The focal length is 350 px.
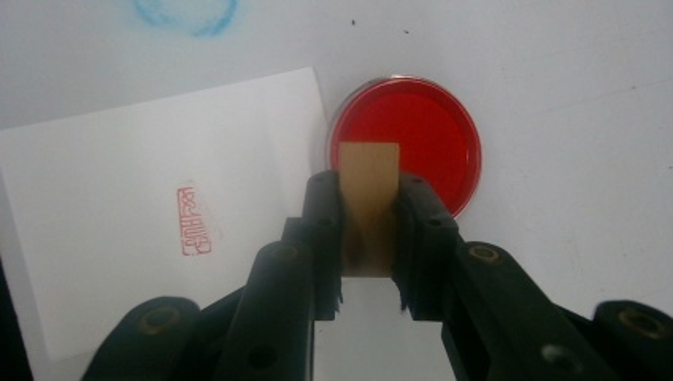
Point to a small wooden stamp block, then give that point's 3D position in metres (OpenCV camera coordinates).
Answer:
[369, 191], at (0.009, 0.000, 0.091)

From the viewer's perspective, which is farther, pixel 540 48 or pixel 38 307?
pixel 540 48

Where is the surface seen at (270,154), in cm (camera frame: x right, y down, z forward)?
(-3.2, -1.7, 17.0)

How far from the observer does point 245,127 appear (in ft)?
0.553

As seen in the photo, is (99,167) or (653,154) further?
(653,154)

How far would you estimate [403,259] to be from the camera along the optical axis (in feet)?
0.274

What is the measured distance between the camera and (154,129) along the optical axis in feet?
0.532

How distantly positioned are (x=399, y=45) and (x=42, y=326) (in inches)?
8.52

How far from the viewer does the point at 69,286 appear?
155mm

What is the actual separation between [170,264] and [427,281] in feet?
0.427

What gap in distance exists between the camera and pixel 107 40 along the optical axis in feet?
0.527

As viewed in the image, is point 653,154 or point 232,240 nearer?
point 232,240

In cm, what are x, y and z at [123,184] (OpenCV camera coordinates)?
(-9.9, -0.2, 15.9)

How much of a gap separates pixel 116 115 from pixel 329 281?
5.58 inches

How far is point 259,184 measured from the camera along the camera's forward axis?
0.169 metres

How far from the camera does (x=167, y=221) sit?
162 millimetres

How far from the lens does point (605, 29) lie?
202 millimetres

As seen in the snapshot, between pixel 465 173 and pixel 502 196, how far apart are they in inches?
1.32
